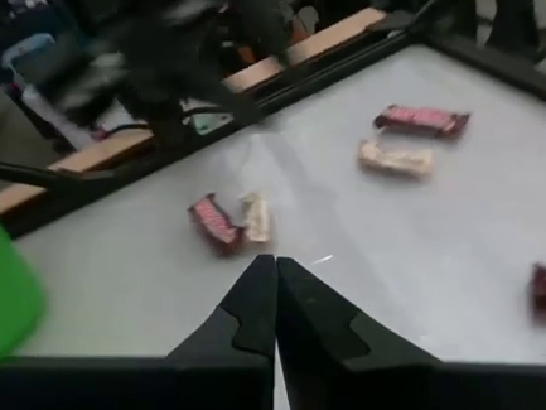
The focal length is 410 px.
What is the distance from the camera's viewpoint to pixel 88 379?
0.111ft

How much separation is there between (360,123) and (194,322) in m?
0.299

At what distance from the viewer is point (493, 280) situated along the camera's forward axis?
311mm

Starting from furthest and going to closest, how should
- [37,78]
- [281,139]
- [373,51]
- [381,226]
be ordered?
[373,51]
[281,139]
[381,226]
[37,78]

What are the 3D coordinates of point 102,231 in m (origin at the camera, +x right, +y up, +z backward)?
(-0.221, -0.034, -0.514)

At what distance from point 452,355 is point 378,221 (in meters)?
0.133

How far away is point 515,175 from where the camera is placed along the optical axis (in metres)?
0.372

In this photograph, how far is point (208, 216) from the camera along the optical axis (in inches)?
16.71

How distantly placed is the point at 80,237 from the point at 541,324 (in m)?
0.492

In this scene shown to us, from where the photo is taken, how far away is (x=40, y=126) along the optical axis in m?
2.524

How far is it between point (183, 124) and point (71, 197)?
0.193m

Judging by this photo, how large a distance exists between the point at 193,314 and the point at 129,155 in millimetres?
333

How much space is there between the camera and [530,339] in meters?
0.276

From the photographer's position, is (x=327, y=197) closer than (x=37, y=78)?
No

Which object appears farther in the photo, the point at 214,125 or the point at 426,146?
the point at 214,125

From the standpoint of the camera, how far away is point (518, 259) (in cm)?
31.7

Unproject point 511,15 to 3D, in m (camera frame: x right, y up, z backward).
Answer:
(0.977, 0.780, -1.755)

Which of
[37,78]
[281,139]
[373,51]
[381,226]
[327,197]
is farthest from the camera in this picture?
[373,51]

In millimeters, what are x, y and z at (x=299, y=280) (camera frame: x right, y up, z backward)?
(5, -16, -89)

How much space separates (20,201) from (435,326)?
592 millimetres

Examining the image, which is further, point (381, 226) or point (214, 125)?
point (214, 125)

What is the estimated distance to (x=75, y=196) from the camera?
0.565m

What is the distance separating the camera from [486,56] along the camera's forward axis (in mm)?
485
